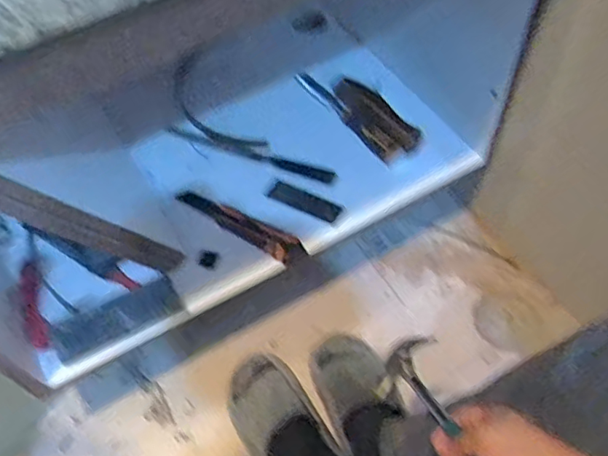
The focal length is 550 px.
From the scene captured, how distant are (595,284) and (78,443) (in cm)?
92.2

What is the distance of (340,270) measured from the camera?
103.5 centimetres

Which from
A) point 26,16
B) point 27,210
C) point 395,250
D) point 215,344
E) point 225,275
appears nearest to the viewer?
point 26,16

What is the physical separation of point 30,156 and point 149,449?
528 mm

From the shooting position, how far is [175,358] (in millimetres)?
928

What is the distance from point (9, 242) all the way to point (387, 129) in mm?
639

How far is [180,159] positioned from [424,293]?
0.492 m

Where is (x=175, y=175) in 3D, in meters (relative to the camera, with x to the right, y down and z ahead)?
(-0.220, -0.090, 0.957)

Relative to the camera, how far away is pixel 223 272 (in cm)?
84.2

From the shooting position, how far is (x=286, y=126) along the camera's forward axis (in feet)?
3.302

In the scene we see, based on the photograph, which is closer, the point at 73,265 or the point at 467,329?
the point at 73,265

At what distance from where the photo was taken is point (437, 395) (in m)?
0.859

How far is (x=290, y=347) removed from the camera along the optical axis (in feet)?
3.119

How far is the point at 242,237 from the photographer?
864 mm

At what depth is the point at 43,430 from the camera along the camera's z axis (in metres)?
0.880

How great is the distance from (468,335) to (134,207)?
59.7 centimetres

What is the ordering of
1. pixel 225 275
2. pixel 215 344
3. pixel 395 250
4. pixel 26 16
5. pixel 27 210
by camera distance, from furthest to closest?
1. pixel 395 250
2. pixel 215 344
3. pixel 225 275
4. pixel 27 210
5. pixel 26 16

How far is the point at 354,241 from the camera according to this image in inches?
41.28

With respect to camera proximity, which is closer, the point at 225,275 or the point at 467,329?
the point at 225,275

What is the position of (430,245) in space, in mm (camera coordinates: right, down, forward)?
(237, 34, 1030)

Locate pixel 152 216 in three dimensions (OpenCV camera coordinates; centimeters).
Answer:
(-24.4, -1.8, 90.3)

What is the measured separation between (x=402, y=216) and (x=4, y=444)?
0.781 meters

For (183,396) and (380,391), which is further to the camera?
(183,396)
